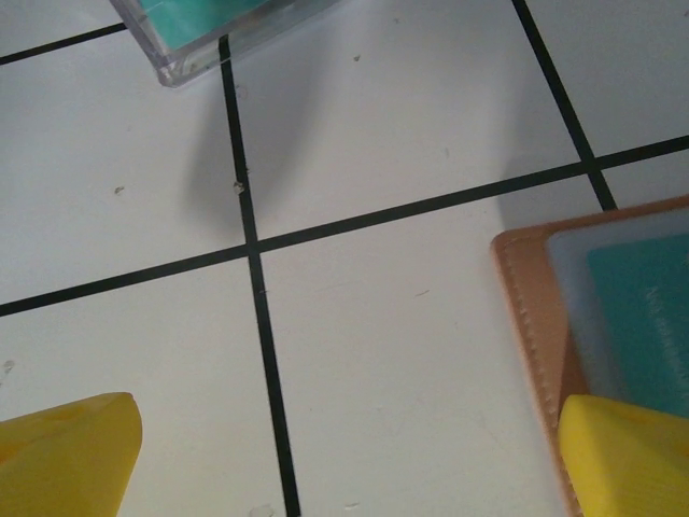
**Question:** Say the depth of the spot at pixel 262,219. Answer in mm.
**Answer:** 128 millimeters

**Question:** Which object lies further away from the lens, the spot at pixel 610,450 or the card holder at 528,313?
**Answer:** The card holder at 528,313

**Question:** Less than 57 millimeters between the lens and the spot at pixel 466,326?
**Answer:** No

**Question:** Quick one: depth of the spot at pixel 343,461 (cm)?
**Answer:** 10.7 centimeters

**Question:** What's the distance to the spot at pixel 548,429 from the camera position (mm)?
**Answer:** 100 millimeters

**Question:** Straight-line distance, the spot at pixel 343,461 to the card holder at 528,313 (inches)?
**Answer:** 2.3 inches

